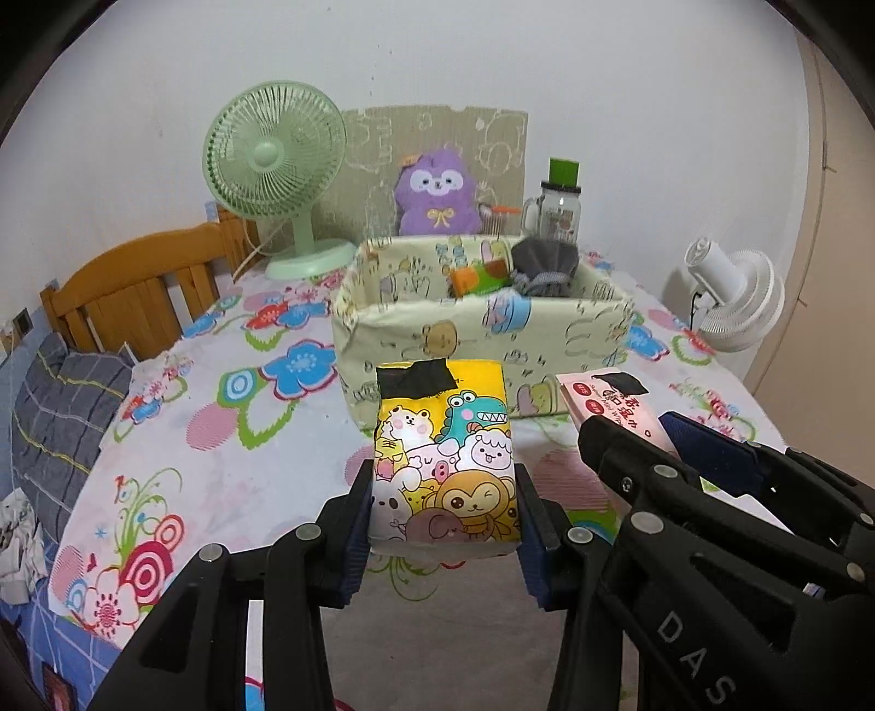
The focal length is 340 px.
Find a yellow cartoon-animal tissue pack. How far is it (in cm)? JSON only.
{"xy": [444, 454], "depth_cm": 11.0}
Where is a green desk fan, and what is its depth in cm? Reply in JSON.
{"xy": [276, 170], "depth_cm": 35.0}
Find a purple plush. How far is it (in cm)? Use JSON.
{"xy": [438, 192], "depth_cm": 50.6}
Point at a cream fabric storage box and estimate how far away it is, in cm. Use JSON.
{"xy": [482, 334], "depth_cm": 19.6}
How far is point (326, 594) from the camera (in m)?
0.06
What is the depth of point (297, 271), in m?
0.50
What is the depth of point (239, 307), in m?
0.42
